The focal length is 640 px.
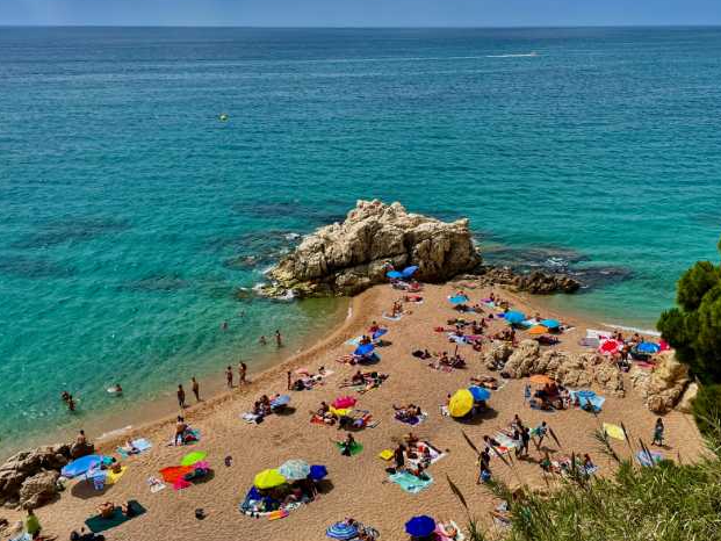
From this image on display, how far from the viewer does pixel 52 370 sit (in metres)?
34.4

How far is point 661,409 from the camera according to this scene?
27.7 meters

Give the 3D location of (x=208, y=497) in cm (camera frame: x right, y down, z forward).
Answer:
(-575, 858, 2398)

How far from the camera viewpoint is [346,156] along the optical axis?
75.9 m

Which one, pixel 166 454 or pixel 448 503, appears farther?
pixel 166 454

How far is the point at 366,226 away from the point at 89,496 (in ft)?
82.6

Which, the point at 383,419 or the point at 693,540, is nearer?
the point at 693,540

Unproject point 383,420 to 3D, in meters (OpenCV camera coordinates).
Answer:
(1.03, 6.69, 28.21)

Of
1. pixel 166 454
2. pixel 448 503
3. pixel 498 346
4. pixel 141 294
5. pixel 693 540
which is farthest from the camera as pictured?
pixel 141 294

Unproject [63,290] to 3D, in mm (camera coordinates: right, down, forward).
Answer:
(-20095, 1377, 43053)

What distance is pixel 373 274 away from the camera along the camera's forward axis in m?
43.7

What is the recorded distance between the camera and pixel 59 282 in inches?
1738

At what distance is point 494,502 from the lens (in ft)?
73.9

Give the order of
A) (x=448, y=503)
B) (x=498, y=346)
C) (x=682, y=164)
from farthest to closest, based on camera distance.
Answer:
(x=682, y=164)
(x=498, y=346)
(x=448, y=503)

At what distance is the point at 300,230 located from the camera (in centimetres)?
5317

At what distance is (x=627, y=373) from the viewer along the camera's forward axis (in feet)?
101

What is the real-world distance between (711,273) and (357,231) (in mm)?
25719

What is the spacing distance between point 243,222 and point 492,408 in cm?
3337

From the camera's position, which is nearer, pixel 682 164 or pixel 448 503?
pixel 448 503

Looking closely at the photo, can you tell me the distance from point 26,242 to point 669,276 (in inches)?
1918

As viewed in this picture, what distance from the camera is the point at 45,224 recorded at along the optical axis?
5459 centimetres

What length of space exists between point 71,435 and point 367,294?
20030 mm

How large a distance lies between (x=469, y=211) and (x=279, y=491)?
126 feet
